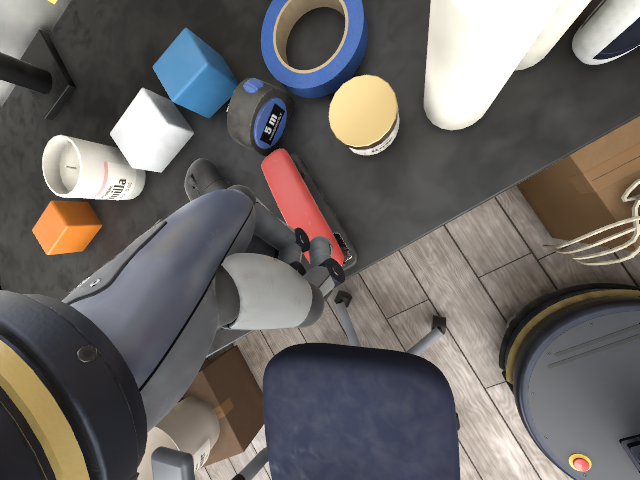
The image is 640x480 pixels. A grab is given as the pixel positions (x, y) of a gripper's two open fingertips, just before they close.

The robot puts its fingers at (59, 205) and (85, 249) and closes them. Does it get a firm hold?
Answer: Yes

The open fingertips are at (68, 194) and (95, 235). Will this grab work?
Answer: Yes

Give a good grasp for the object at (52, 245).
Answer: [[71, 198], [71, 254]]

